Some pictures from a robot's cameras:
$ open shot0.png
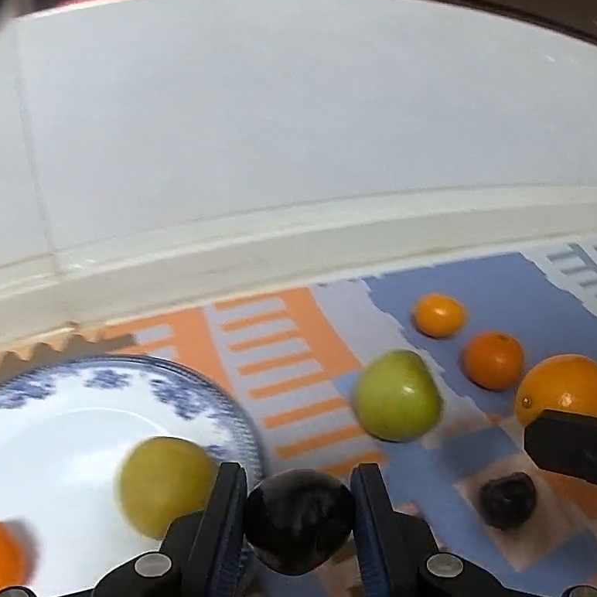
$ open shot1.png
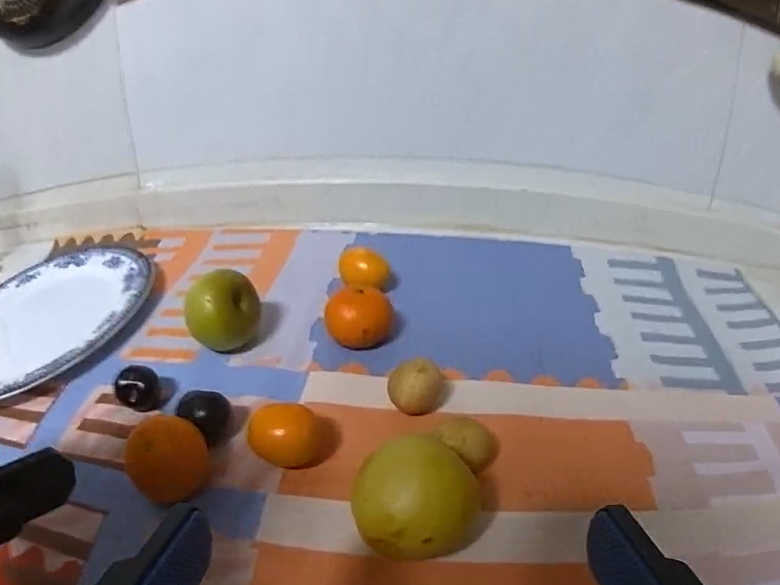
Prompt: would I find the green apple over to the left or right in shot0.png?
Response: right

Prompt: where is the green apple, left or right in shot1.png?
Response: left

